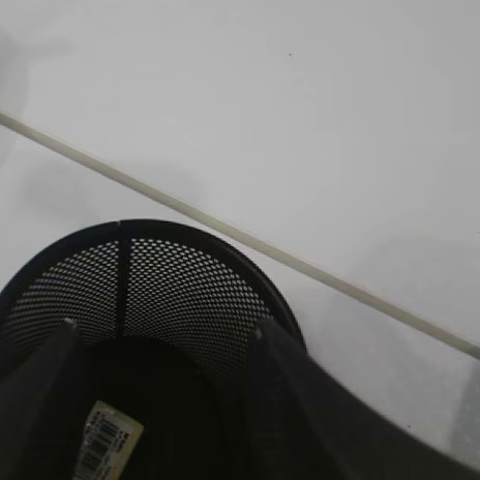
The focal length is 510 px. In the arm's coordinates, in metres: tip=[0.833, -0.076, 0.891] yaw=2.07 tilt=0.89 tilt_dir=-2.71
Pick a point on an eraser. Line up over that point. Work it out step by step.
Eraser: pixel (102, 459)
Where the gripper would land: (140, 399)
Gap right in the image ~ -0.014 m
Gap up in the image ~ -0.023 m
Image right, in the arm's axes = (cos(yaw), sin(yaw)) = (cos(2.07), sin(2.07)) = (-0.479, 0.878)
Image up, in the arm's axes = (-sin(yaw), cos(yaw)) = (-0.878, -0.479)
Move = gap right * image right + gap up * image up = -0.014 * (-0.479, 0.878) + (-0.023) * (-0.878, -0.479) = (0.027, -0.001) m
Goal = tip + move = (0.833, -0.076) + (0.027, -0.001) = (0.860, -0.077) m
Length of the move = sqrt(0.027**2 + (-0.001)**2) = 0.027 m
Lined up to begin with (within 0.02 m)? 0.027 >= 0.02, so no
